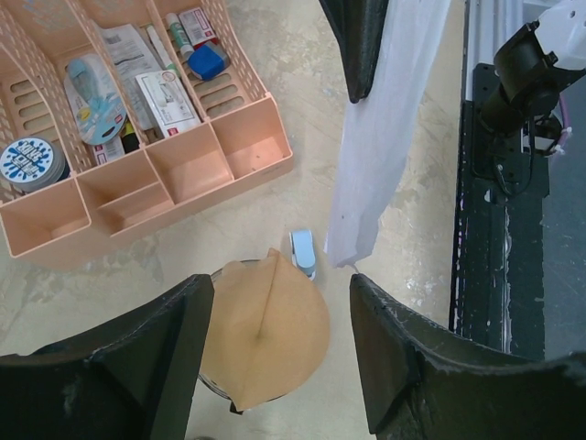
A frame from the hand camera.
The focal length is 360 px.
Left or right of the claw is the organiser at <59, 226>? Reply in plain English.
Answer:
From the hand's current position, the organiser at <59, 226> is to the left.
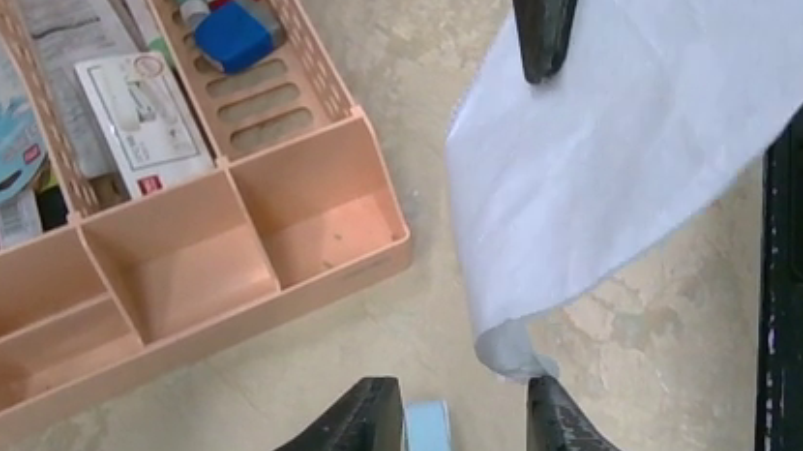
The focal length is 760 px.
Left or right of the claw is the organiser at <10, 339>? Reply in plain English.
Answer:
From the hand's current position, the organiser at <10, 339> is to the left.
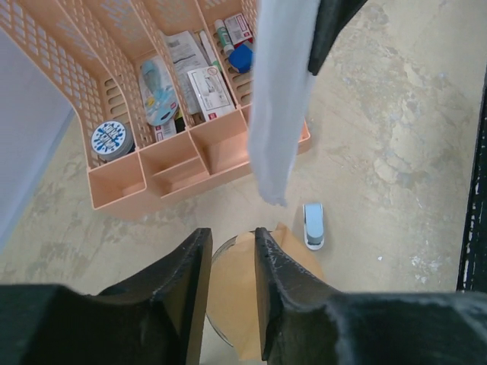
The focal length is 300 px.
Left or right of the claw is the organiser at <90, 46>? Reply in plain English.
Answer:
From the hand's current position, the organiser at <90, 46> is to the left.
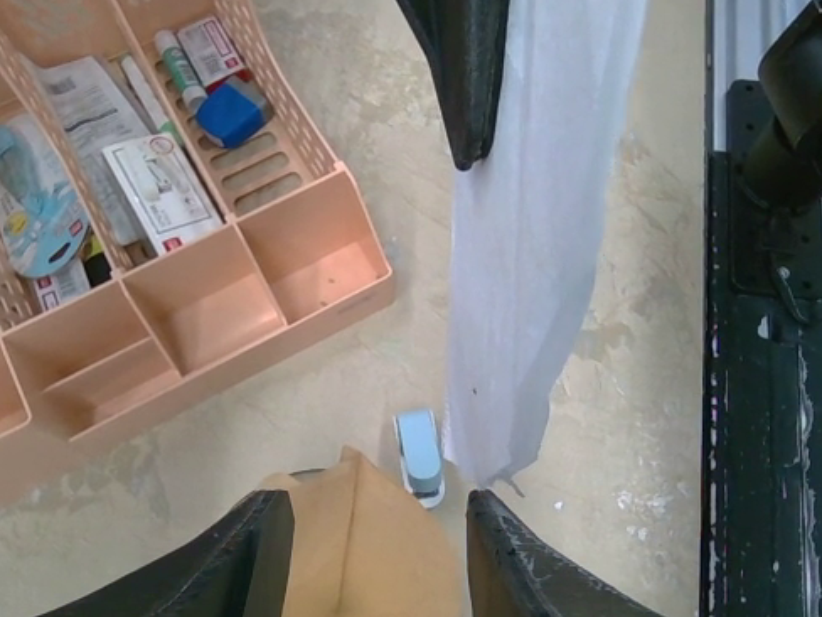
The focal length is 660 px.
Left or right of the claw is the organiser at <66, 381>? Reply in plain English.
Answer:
From the hand's current position, the organiser at <66, 381> is to the left.
